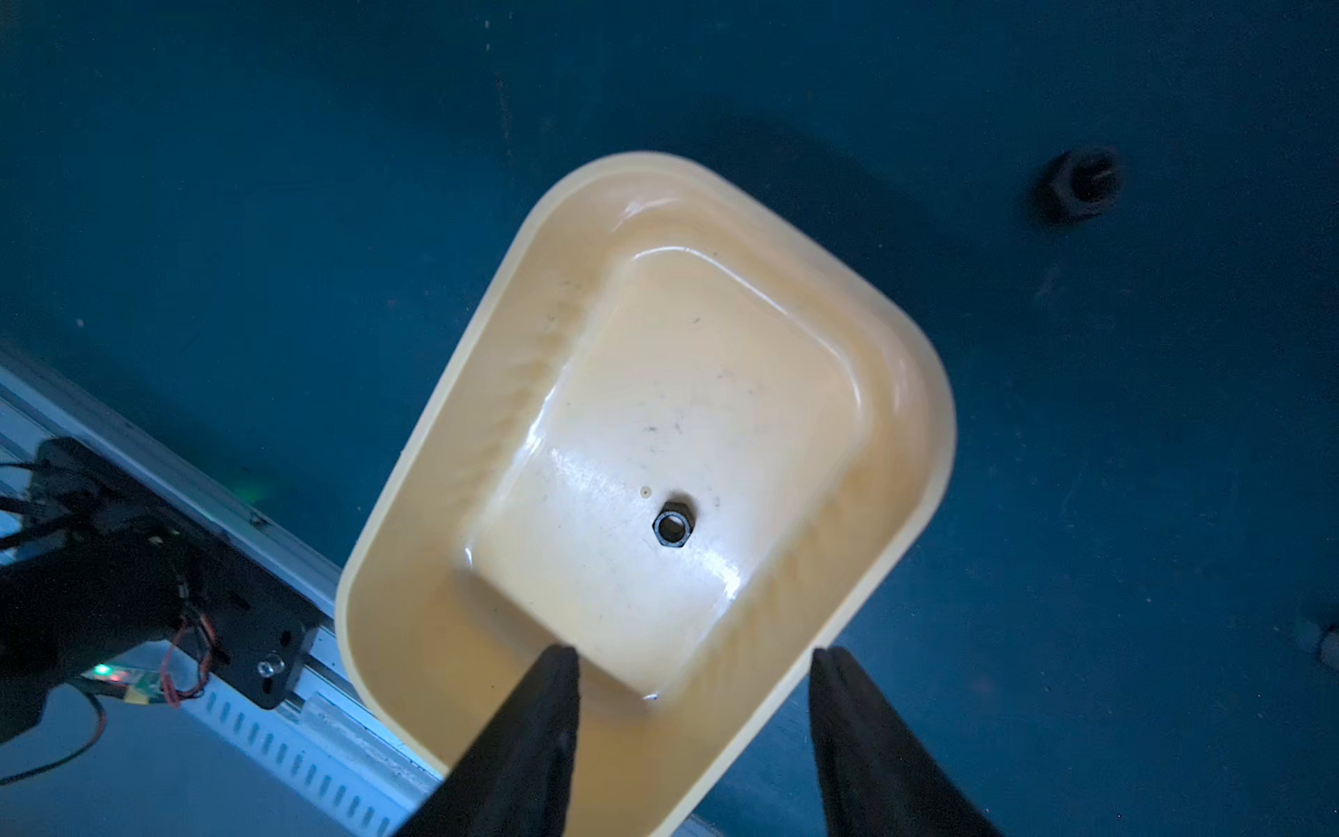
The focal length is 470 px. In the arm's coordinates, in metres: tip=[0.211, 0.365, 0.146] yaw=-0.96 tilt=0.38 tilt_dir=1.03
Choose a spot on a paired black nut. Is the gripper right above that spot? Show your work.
Paired black nut: at (1081, 184)
Going straight down, the gripper lands at: (722, 494)
Gap right in the picture: about 0.141 m
Gap up in the picture: about 0.125 m
Picture right, in the arm's axes = (cos(yaw), sin(yaw)) = (cos(-0.96), sin(-0.96)) = (0.574, -0.819)
Picture up, in the arm's axes = (-sin(yaw), cos(yaw)) = (0.819, 0.574)
Move = gap right * picture right + gap up * picture up = 0.141 * (0.574, -0.819) + 0.125 * (0.819, 0.574) = (0.183, -0.044) m
New position = tip + move = (0.211, 0.365) + (0.183, -0.044) = (0.394, 0.321) m
Length of the move = sqrt(0.183^2 + (-0.044)^2) = 0.188 m
Lined up (within 0.02 m)? 0.188 >= 0.02, so no
